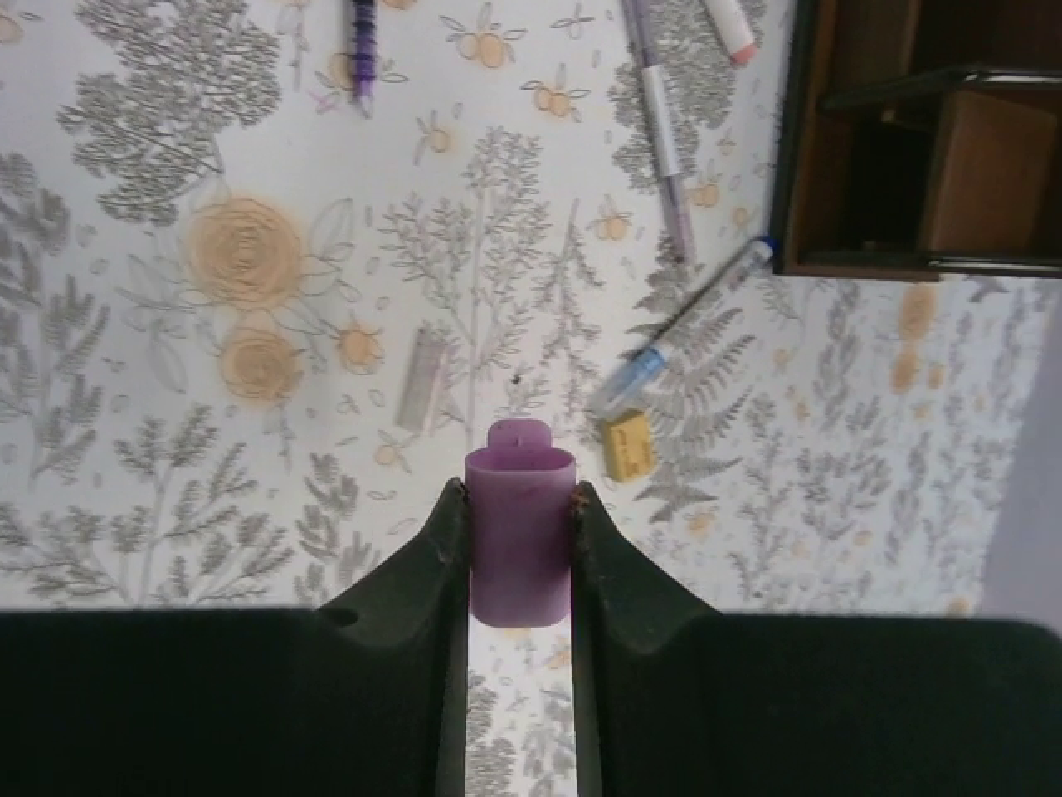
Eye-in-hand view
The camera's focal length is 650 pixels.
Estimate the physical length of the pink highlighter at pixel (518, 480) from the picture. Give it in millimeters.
43 millimeters
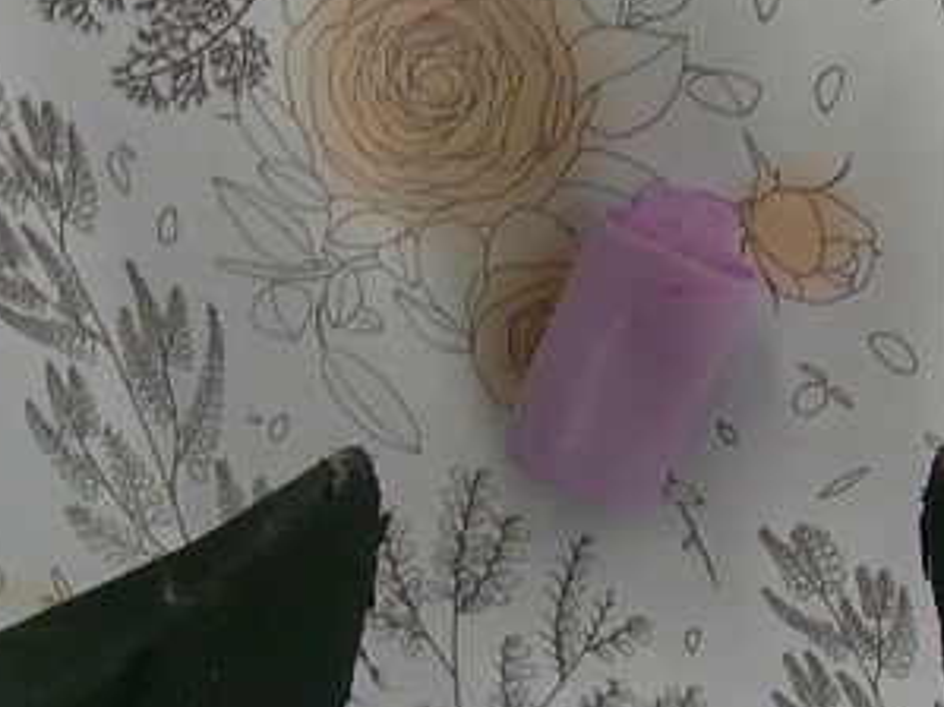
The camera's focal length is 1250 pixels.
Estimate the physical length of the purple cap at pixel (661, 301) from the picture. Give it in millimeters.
46 millimeters
